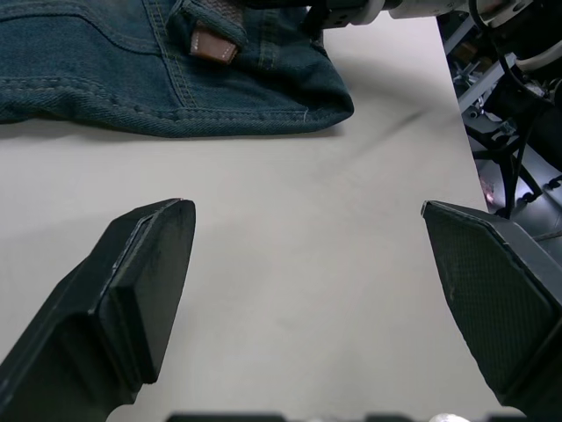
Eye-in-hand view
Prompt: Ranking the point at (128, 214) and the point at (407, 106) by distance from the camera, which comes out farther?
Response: the point at (407, 106)

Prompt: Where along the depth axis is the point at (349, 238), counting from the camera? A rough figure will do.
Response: 205 millimeters

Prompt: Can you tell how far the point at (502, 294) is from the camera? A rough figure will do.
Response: 66 millimeters

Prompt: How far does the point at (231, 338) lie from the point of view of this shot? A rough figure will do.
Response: 145 millimeters

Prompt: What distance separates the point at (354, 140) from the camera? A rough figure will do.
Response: 269 millimeters

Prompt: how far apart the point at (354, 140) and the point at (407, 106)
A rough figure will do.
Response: 100 millimeters

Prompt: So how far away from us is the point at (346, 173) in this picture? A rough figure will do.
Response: 242 millimeters

